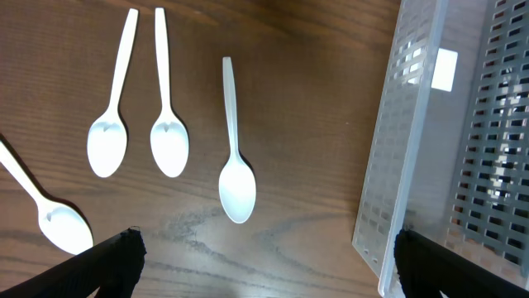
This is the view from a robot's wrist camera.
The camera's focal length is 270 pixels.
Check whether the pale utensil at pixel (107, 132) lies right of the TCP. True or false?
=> false
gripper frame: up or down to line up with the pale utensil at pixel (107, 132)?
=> down
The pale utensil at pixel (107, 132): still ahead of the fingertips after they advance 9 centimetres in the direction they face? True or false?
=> true
